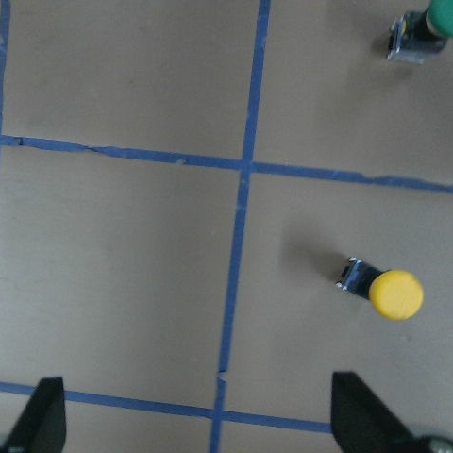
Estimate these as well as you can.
To get my fingers lined up with the yellow button, which way and how far do I move sideways? Measure in metres. Leave out the unit. Use signs: + is right.
Answer: +0.164
After a 0.07 m push forward along its pointing axis, is the end effector still shy of the yellow button?
Answer: Yes.
